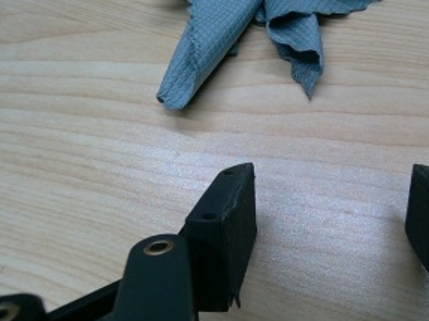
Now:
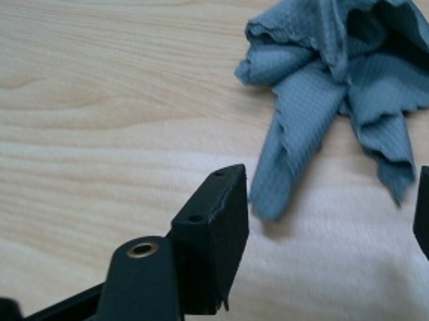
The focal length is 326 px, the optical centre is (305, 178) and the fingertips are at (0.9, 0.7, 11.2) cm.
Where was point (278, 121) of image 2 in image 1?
[190, 24]
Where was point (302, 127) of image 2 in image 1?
[213, 26]
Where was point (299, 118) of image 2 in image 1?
[211, 19]
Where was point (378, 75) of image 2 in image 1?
out of view
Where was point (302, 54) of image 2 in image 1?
out of view
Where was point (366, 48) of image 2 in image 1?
out of view
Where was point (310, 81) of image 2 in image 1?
out of view
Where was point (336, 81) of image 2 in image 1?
out of view
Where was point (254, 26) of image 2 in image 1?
out of view
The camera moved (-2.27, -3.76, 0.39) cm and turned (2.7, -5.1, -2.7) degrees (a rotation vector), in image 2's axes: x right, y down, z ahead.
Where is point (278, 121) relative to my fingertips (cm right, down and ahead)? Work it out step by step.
In image 1: (190, 24)
Lens distortion: small
With the camera's turn undone = (190, 24) rotated by (-2.7, 5.1, 2.7) degrees = (230, 42)
Shift in y = 42 - 121 = -79 px
Pixels from centre = 42 - 178 = -136 px
Depth = (focal length * move down - pixels from centre * move ahead) / shift = (326 * (-3.76) - (-136) * 0.39) / (-79) = (-1225.76 - (-53.04)) / (-79) = -1172.72 / (-79) = 14.8 cm
Right of the camera = (x - centre x) * depth / focal length = (278 - 305) * 14.8 / 326 = -1.2 cm
Down from the camera = (y - centre y) * depth / focal length = (121 - 178) * 14.8 / 326 = -2.6 cm
From the fingertips = (right, down, depth) - fingertips = (-1.2, -2.6, 14.8) - (0.9, 0.7, 11.2) = (-2.1, -3.3, 3.6) cm
Is that point where the fingertips would close? no
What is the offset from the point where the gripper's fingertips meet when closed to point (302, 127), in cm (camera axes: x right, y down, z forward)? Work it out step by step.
In image 1: (213, 26)
Lens distortion: small
With the camera's turn undone = (213, 26) rotated by (-2.7, 5.1, 2.7) degrees = (252, 44)
Shift in y = 44 - 127 = -83 px
Pixels from centre = 44 - 178 = -134 px
Depth = (focal length * move down - pixels from centre * move ahead) / shift = (326 * (-3.76) - (-134) * 0.39) / (-83) = (-1225.76 - (-52.26)) / (-83) = -1173.5 / (-83) = 14.1 cm
Right of the camera = (x - centre x) * depth / focal length = (302 - 305) * 14.1 / 326 = -0.1 cm
Down from the camera = (y - centre y) * depth / focal length = (127 - 178) * 14.1 / 326 = -2.2 cm
From the fingertips = (right, down, depth) - fingertips = (-0.1, -2.2, 14.1) - (0.9, 0.7, 11.2) = (-1.0, -2.9, 2.9) cm
Is that point where the fingertips would close? no
